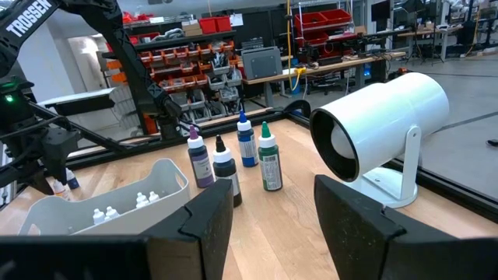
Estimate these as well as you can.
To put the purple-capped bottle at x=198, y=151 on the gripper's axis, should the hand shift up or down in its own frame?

Shift down.

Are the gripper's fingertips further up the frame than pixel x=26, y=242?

Yes.

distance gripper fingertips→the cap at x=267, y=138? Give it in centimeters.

30.0 centimeters from the fingertips.

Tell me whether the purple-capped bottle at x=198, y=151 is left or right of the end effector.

That's left.

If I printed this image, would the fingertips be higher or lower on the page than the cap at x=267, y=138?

In the image, the fingertips appear lower than the cap at x=267, y=138.

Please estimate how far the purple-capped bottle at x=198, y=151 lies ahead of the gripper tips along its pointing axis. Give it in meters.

Approximately 0.326 meters.

